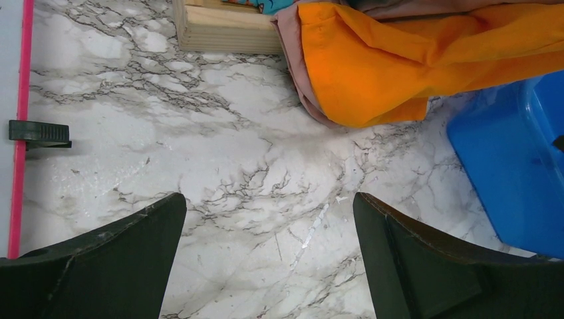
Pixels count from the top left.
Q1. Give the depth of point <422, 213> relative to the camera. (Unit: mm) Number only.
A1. 420

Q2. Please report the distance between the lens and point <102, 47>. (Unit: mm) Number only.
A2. 257

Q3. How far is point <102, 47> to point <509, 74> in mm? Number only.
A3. 368

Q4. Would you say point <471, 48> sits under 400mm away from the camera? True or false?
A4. true

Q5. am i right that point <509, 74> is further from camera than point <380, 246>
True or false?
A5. true

